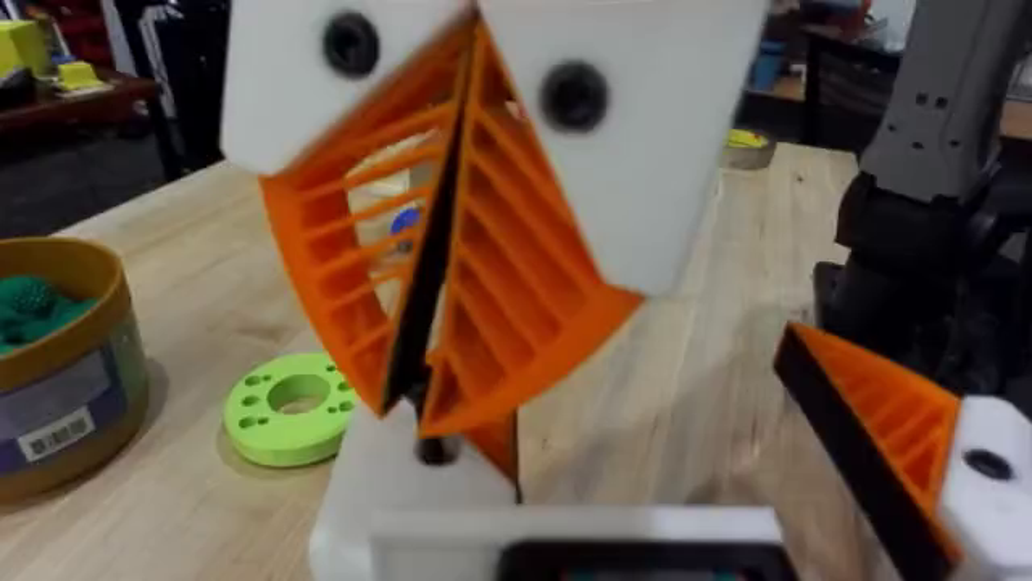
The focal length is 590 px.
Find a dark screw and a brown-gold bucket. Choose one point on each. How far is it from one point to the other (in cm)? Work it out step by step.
Dark screw: pixel (349, 39), depth ≈ 11.9 cm
Brown-gold bucket: pixel (73, 376), depth ≈ 30.3 cm
Difference across the image ≈ 21.5 cm
Depth difference = 30.3 − 11.9 = 18.4 cm
Distance = √(difference across the image² + depth difference²) = √(21.5² + 18.4²) = 28.3 cm
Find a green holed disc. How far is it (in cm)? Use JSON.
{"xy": [292, 402], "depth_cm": 39.0}
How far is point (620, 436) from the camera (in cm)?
37.9
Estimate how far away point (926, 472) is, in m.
0.147
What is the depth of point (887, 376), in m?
0.177
